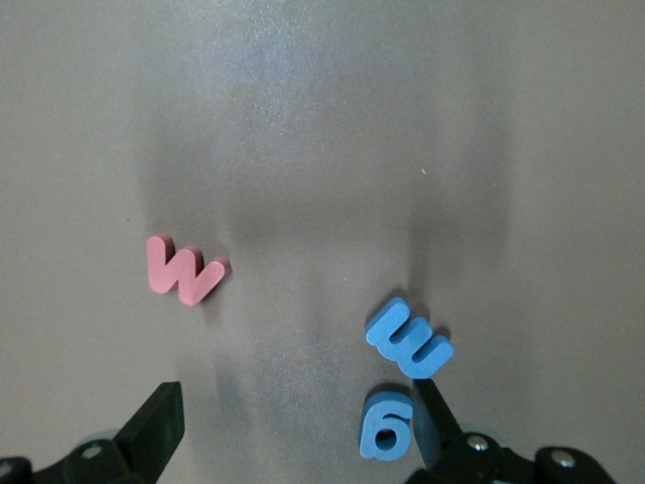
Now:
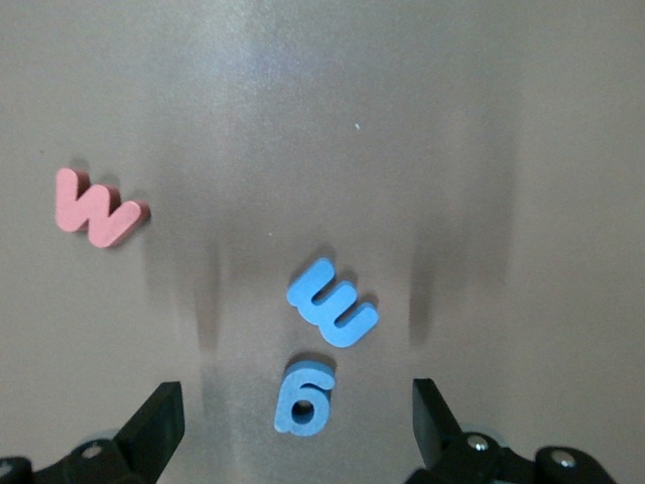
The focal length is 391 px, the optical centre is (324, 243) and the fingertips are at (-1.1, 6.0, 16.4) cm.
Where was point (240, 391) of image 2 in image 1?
[324, 422]
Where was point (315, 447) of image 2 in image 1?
[398, 470]
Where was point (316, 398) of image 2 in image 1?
[398, 427]
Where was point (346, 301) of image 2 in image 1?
[422, 338]
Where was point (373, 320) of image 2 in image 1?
[448, 353]
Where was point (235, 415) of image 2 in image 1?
[321, 444]
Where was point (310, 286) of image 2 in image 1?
[388, 327]
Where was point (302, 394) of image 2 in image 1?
[385, 424]
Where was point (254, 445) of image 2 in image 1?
[340, 469]
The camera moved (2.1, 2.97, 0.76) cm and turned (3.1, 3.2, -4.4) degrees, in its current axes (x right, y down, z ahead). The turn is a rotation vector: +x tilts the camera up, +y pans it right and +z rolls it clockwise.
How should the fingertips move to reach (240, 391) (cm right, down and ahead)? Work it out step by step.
Same point in image 1: (324, 422)
Lens distortion: small
Corrected for the turn = (324, 422) rotated by (-3.1, -3.2, 4.4) degrees = (287, 447)
Parallax in y = 447 − 391 = 56 px
Pixels from centre = 447 − 243 = 204 px
Depth = (focal length × move down − pixels from centre × move ahead) ÷ parallax = (391 × 2.97 − 204 × 0.76) ÷ 56 = (1161.27 − 155.04) ÷ 56 = 1006.23 ÷ 56 = 18.0 cm
Right of the camera = (x − centre x) × depth ÷ focal length = (240 − 324) × 18.0 ÷ 391 = -3.9 cm
Down from the camera = (y − centre y) × depth ÷ focal length = (391 − 243) × 18.0 ÷ 391 = 6.8 cm
Offset = (right, down, depth) − fingertips = (-3.9, 6.8, 18.0) − (-1.1, 6.0, 16.4) = (-2.8, 0.8, 1.6) cm
Is that point where the fingertips would close? maybe
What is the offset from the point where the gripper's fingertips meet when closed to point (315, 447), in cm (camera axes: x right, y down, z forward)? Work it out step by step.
Same point in image 1: (398, 470)
Lens distortion: small
Corrected for the turn = (398, 470) rotated by (-3.1, -3.2, 4.4) degrees = (359, 502)
Parallax in y = 502 − 447 = 55 px
Pixels from centre = 502 − 243 = 259 px
Depth = (focal length × move down − pixels from centre × move ahead) ÷ parallax = (391 × 2.97 − 259 × 0.76) ÷ 55 = (1161.27 − 196.84) ÷ 55 = 964.43 ÷ 55 = 17.5 cm
Right of the camera = (x − centre x) × depth ÷ focal length = (315 − 324) × 17.5 ÷ 391 = -0.4 cm
Down from the camera = (y − centre y) × depth ÷ focal length = (447 − 243) × 17.5 ÷ 391 = 9.1 cm
Offset = (right, down, depth) − fingertips = (-0.4, 9.1, 17.5) − (-1.1, 6.0, 16.4) = (0.7, 3.1, 1.1) cm
Is that point where the fingertips would close? no
